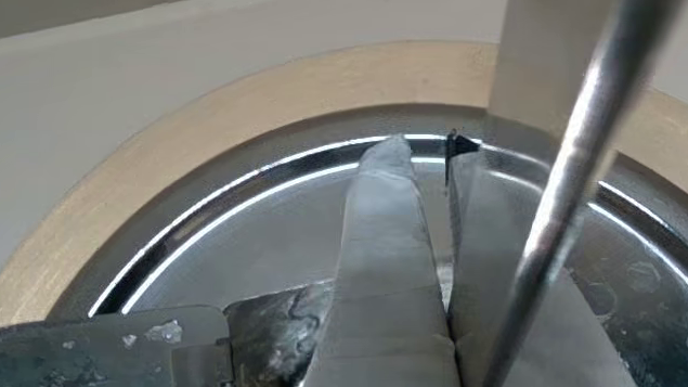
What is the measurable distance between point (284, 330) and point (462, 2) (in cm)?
13.5

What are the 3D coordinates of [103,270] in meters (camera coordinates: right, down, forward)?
(-0.073, 0.023, 0.217)

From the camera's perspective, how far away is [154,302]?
213 millimetres

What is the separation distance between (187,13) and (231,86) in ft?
0.149

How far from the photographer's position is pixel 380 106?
230mm

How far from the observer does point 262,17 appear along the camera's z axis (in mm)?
262

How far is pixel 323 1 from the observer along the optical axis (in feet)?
0.854

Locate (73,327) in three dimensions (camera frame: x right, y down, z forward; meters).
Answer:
(-0.072, 0.036, 0.191)

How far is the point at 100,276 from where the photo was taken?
0.216 meters

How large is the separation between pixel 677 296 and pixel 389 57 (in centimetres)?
11.8

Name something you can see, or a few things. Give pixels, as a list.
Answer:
- ladle handle [582, 123]

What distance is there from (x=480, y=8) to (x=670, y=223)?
10.2 cm

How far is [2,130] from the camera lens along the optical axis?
0.261 metres

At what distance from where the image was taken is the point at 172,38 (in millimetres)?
264

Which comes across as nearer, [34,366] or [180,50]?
[34,366]

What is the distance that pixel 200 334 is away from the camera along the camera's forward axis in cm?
20.0
